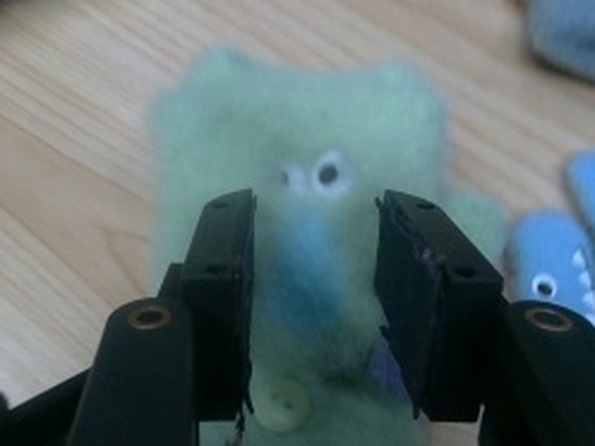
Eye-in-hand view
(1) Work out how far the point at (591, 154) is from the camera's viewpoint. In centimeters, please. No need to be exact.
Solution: about 14 cm
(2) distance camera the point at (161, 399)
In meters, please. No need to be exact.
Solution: about 0.05 m
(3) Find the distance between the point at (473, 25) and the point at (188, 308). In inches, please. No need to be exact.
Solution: about 5 in
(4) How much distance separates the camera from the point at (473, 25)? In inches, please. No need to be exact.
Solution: about 6 in
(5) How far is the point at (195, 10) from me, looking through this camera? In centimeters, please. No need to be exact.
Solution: about 16 cm
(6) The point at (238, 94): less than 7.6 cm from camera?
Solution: no
